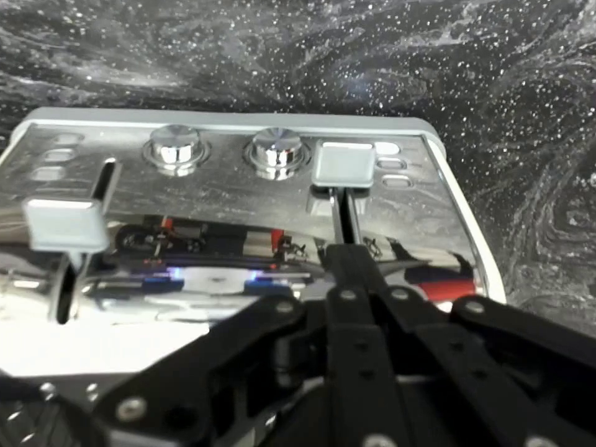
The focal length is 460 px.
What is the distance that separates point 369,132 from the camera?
0.270 m

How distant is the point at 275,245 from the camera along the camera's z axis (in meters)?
0.199

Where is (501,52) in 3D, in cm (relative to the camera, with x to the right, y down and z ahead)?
(12.4, -10.5, 29.1)

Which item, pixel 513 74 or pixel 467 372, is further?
pixel 513 74

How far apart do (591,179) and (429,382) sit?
1.087ft

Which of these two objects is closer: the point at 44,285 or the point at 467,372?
the point at 467,372

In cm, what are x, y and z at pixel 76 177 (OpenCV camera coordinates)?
(-11.2, -2.3, 22.4)

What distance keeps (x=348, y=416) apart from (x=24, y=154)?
23.7cm

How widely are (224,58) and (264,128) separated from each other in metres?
0.061

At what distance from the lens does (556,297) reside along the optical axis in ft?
1.459

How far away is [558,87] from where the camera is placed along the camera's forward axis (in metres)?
0.309

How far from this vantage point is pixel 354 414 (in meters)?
0.076

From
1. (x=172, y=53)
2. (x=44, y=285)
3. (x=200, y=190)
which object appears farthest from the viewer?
(x=172, y=53)

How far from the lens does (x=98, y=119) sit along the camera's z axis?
0.869ft

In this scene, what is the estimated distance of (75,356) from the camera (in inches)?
6.90

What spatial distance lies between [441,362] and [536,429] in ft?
0.071

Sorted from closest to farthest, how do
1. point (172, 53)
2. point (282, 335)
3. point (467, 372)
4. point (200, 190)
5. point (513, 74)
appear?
point (467, 372) < point (282, 335) < point (200, 190) < point (172, 53) < point (513, 74)

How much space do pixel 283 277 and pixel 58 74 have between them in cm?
20.3

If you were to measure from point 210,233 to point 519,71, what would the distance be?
22.8cm

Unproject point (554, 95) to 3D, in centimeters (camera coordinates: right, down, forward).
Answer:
(16.7, -8.4, 31.4)

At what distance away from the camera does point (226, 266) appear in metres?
0.190

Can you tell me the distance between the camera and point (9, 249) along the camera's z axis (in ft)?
0.615

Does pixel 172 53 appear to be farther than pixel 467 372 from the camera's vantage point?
Yes
